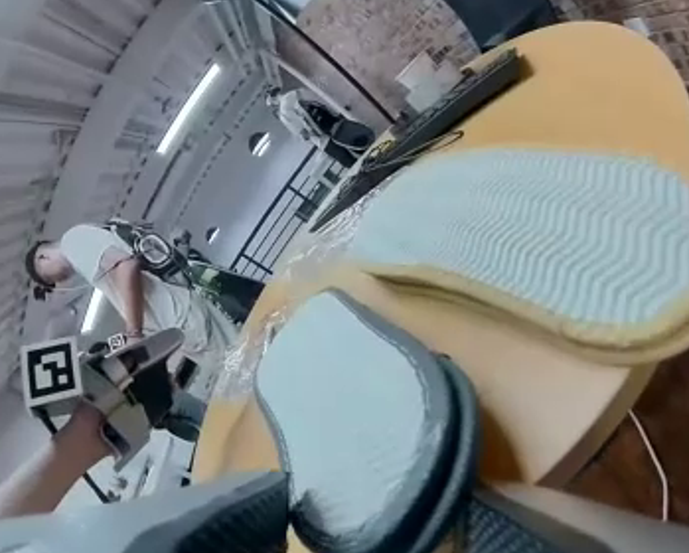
[request] 500 millimetres: is the spot at <391, 257> farther than that from the camera?
[1] Yes
[2] No
[reply] 2
[request] Which is farther out, the spot at <162, 390> or the spot at <462, 419>?
[1] the spot at <462, 419>
[2] the spot at <162, 390>
[reply] 2
[request] Report the depth value at the spot at <283, 60>.
[1] 7820 millimetres
[2] 4381 millimetres
[reply] 2
[request] Which object lies further away from the lens, the spot at <141, 186> or the spot at <360, 289>?
[1] the spot at <141, 186>
[2] the spot at <360, 289>
[reply] 1
[request] Give the depth of the spot at <535, 261> relative to the camera.
[1] 232 millimetres
[2] 110 millimetres
[reply] 2
